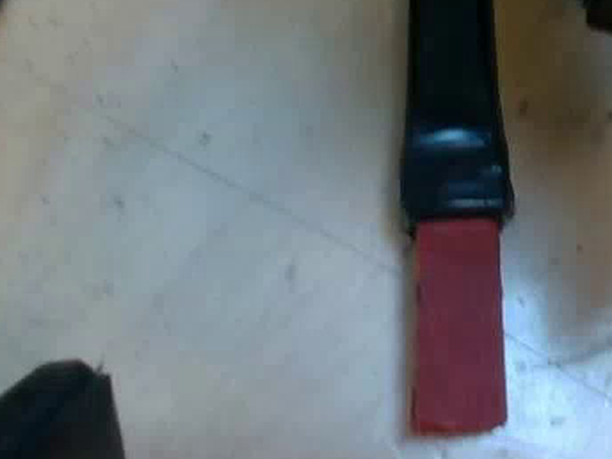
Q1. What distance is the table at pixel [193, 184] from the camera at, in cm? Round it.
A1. 28

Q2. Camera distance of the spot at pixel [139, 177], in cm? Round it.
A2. 28

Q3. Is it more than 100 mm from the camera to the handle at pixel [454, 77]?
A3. Yes.

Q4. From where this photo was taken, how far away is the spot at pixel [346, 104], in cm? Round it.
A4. 28

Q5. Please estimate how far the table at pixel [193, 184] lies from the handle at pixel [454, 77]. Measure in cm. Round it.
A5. 7

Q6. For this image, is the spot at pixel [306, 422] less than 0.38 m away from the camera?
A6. Yes.

